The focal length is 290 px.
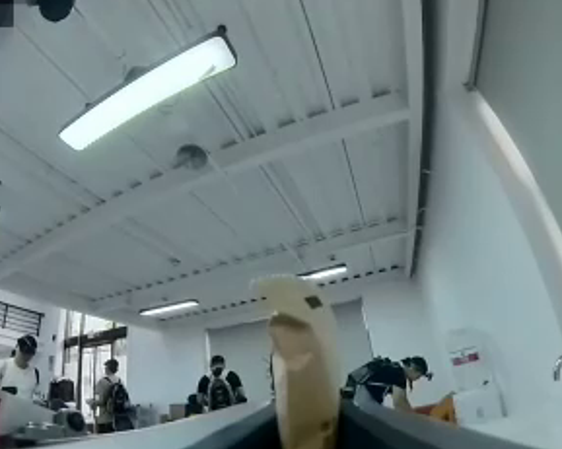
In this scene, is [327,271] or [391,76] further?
[327,271]

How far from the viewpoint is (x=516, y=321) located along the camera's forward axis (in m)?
1.25

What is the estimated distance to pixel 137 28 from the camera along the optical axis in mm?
1467

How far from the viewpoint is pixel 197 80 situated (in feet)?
4.84

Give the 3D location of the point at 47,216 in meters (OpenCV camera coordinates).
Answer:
(-2.512, -0.138, 2.769)

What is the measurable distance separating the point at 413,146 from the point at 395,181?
0.75 metres

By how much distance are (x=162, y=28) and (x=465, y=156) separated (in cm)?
191.1

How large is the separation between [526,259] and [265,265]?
326.3 centimetres

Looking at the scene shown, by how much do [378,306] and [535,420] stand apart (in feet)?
11.83

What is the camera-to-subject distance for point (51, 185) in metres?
2.40

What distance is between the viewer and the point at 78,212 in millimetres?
2794

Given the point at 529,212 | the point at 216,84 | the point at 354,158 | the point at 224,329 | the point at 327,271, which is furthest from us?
the point at 224,329

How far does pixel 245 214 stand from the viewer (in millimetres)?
3218

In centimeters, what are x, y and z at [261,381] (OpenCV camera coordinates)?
(-36.3, 263.1, 450.6)

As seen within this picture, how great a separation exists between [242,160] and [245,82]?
564 mm

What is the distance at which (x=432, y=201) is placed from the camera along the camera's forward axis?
2657 mm

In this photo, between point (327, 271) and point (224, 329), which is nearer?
point (327, 271)

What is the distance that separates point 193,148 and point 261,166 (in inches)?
31.19

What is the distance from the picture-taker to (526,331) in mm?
1144

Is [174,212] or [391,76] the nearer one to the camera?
[391,76]

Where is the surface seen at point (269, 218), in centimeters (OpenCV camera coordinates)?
(-13.3, -6.7, 332.1)

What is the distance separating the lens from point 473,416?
155.3cm

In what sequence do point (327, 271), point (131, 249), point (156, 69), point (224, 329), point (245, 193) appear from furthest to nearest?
point (224, 329) → point (327, 271) → point (131, 249) → point (245, 193) → point (156, 69)
